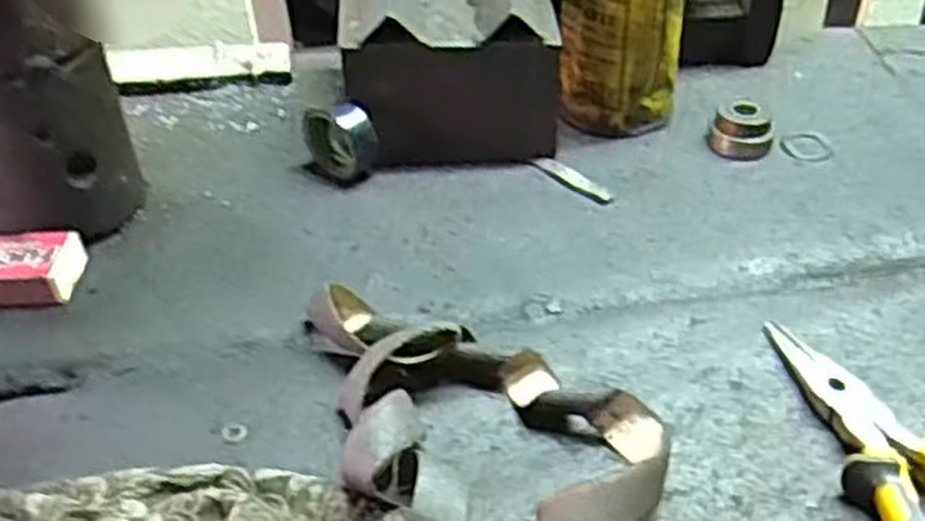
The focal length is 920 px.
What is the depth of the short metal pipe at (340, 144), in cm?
52.7
